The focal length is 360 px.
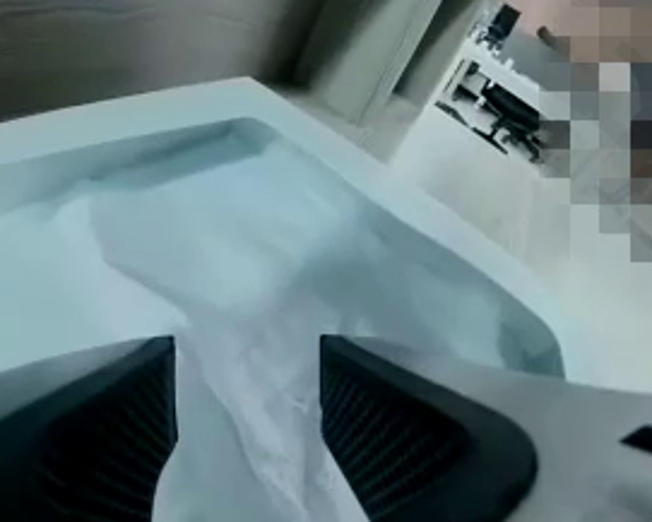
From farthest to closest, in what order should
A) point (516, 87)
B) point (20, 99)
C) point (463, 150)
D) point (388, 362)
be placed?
point (516, 87)
point (463, 150)
point (20, 99)
point (388, 362)

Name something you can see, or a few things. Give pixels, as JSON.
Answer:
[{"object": "crumpled sheet", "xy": [253, 273]}]

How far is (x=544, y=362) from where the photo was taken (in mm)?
211

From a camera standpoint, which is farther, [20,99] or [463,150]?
[463,150]

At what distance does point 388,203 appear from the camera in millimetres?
222

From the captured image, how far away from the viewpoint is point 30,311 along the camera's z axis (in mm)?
130

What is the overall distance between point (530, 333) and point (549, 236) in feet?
1.10

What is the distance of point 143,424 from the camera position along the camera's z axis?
8.7cm

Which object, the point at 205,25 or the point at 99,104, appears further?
the point at 205,25

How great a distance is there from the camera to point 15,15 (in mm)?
137

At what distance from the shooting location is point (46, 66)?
18.2 cm

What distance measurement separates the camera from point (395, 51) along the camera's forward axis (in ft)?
1.22

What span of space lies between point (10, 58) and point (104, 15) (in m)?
0.08

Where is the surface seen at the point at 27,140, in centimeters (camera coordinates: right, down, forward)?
(-12.5, -4.5, 11.5)

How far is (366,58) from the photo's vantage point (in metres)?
0.39

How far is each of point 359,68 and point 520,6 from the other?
4855mm

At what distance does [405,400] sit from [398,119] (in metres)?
0.52

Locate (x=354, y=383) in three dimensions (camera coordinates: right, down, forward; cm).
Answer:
(0.8, 3.1, 9.4)
